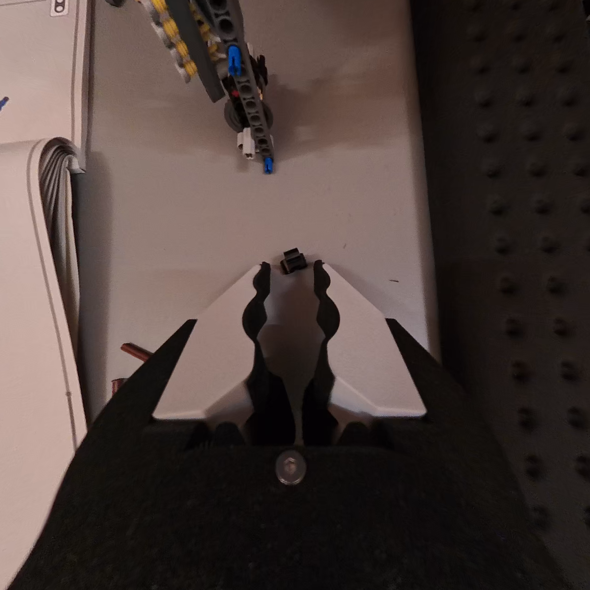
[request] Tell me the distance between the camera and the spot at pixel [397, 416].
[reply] I'd say 0.063 m.
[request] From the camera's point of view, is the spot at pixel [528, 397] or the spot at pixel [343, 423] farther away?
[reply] It's the spot at pixel [528, 397].
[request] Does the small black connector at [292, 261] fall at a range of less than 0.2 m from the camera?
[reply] yes
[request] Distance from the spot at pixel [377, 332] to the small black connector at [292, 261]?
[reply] Roughly 0.074 m in a straight line.
